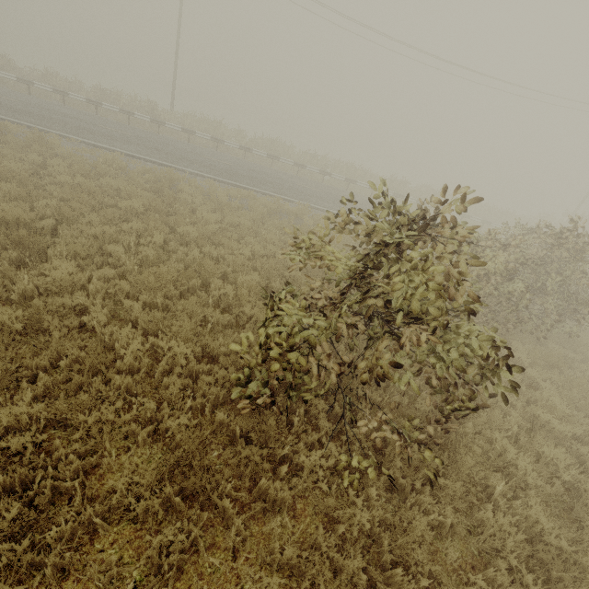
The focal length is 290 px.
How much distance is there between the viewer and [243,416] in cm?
431

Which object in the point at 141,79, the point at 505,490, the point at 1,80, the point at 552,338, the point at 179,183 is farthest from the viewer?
the point at 141,79

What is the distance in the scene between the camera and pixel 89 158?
1242cm

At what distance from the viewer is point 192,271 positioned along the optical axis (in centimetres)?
699

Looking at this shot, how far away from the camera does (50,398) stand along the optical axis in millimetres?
4125

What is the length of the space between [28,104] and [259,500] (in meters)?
22.9

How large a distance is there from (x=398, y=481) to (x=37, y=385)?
537cm

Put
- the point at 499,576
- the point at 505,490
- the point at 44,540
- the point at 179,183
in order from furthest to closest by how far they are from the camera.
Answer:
the point at 179,183
the point at 505,490
the point at 499,576
the point at 44,540

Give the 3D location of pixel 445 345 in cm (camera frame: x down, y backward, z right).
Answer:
(63, -365, 188)

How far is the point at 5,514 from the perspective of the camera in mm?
2719

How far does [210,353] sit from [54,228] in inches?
231

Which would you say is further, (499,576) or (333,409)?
(333,409)

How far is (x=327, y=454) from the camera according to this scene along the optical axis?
4.25 meters

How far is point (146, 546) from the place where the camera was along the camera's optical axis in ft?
10.3

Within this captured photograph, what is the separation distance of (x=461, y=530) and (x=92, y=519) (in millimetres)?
4515

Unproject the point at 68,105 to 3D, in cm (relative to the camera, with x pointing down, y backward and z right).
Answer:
(-1314, -2047, -1570)

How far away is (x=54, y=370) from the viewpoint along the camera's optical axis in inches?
176

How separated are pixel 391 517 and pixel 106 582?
3145mm

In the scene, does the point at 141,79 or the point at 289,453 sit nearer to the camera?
the point at 289,453

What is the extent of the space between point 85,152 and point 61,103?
12.4 meters

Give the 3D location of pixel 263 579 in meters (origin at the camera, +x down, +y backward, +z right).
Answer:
(2.90, -3.00, -0.31)
